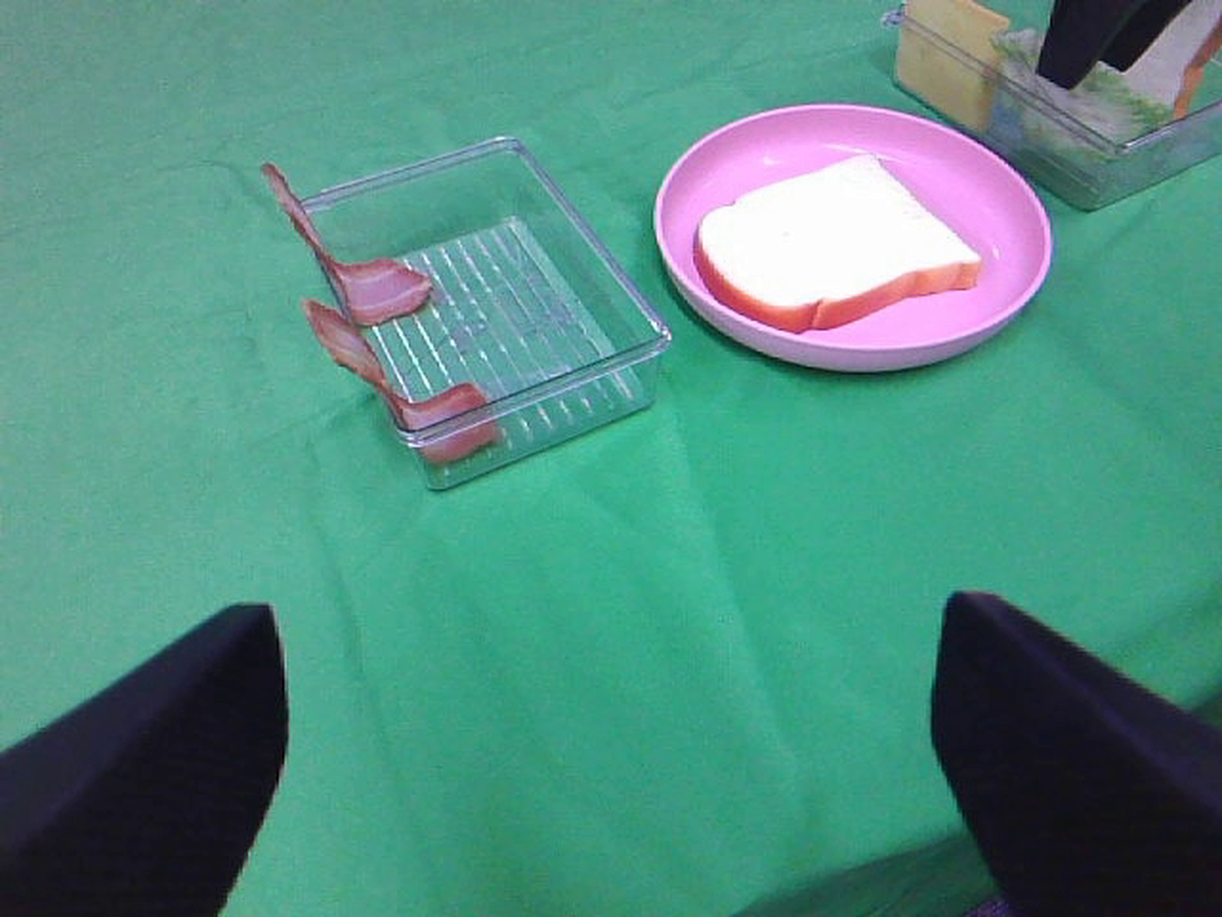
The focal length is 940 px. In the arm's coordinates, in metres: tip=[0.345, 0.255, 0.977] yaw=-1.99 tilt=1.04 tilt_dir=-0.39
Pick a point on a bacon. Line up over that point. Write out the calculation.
Bacon: pixel (379, 291)
Where the gripper would land: below the picture
Offset right in the picture ≈ -0.131 m
Offset up in the picture ≈ 0.333 m
Picture right, in the arm's axes = (cos(yaw), sin(yaw)) = (cos(-1.99), sin(-1.99)) = (-0.407, -0.913)
Picture up, in the arm's axes = (-sin(yaw), cos(yaw)) = (0.913, -0.407)
Move = offset right · picture right + offset up · picture up = -0.131 · (-0.407, -0.913) + 0.333 · (0.913, -0.407) = (0.357, -0.016) m
Target = tip + move = (0.345, 0.255) + (0.357, -0.016) = (0.702, 0.239) m
Length of the move = √(0.357² + (-0.016)²) = 0.357 m
Lined up before moving (within 0.02 m)? 0.357 ≥ 0.02, so no
